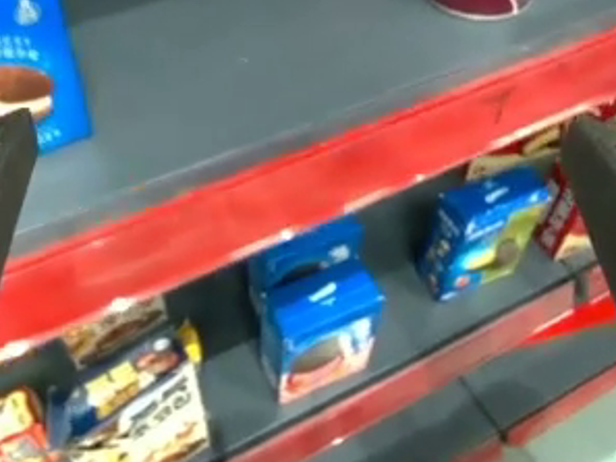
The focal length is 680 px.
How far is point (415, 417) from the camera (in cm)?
100.1
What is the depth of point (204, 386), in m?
0.656
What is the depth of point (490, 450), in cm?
102.1
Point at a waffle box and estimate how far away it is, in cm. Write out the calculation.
Pixel: (486, 218)
Endpoints: (421, 255), (545, 206)
Apparent size = √((545 − 421)² + (255 − 206)²) = 133 px
Real size ≈ 12.9 cm
Distance = focal length × real size / apparent size = 680 × 12.9 / 133 = 66.0 cm
